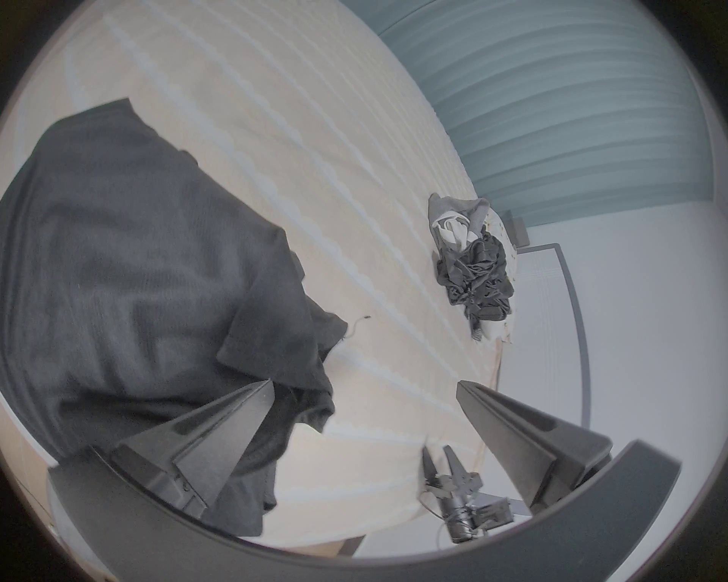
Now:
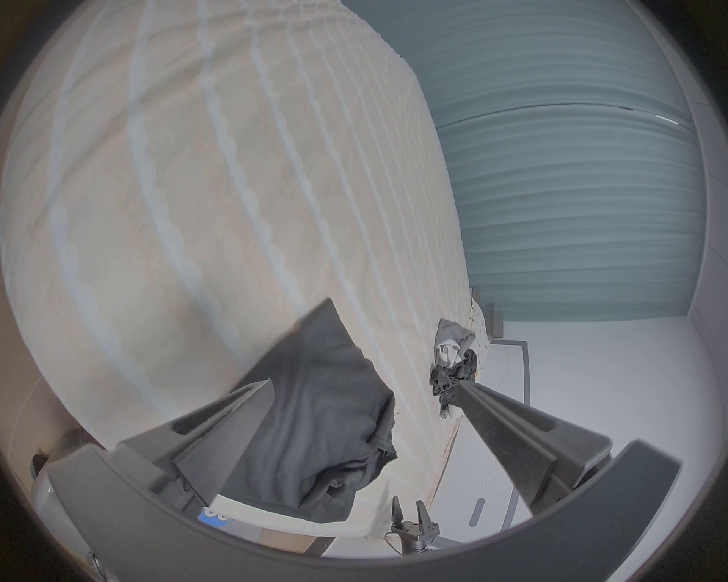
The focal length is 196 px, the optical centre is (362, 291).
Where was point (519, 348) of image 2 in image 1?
[551, 251]
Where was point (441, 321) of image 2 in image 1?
[433, 196]
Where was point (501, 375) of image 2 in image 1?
[538, 285]
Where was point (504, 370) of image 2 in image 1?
[541, 277]
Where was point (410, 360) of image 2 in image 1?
[372, 221]
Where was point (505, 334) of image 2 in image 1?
[531, 241]
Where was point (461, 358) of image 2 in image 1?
[476, 235]
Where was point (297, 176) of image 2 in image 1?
out of view
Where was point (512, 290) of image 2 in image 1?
[525, 188]
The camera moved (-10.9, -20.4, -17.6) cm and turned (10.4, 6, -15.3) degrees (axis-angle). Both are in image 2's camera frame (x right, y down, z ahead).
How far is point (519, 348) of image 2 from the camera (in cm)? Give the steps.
Match in image 1: (551, 251)
Lens distortion: too large to triangulate
Estimated depth: about 128.0 cm
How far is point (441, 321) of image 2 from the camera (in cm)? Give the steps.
Match in image 1: (433, 196)
Lens distortion: too large to triangulate
Estimated depth: about 64.7 cm
